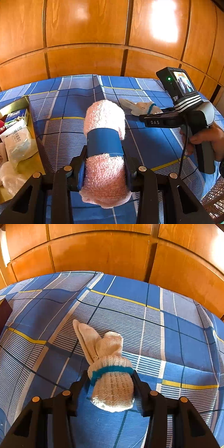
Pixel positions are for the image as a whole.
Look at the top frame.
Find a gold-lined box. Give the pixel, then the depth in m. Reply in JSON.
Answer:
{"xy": [24, 101], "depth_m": 0.240}

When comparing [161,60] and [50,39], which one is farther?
[161,60]

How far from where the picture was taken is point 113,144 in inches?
3.78

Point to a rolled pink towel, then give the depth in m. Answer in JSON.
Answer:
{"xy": [105, 146], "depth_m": 0.091}

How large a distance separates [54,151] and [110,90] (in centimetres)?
28.0

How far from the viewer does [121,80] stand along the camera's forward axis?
45.7cm

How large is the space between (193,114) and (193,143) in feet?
0.209

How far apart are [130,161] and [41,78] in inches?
22.31

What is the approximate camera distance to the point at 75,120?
0.250 meters

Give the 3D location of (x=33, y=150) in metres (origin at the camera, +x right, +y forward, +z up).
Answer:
(-0.158, 0.161, -0.075)

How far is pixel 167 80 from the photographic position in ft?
0.502

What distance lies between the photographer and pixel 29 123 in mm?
218

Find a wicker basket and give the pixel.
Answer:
[219, 205]

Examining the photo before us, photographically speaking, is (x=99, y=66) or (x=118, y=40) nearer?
(x=118, y=40)

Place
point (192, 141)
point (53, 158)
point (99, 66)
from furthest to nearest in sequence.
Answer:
point (99, 66)
point (53, 158)
point (192, 141)

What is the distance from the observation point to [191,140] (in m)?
0.146

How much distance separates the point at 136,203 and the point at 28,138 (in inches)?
9.47

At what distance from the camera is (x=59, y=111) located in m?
0.268

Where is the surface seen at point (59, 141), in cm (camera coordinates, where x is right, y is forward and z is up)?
(-11.1, 19.9, -6.1)

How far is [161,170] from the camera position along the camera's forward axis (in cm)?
17.5
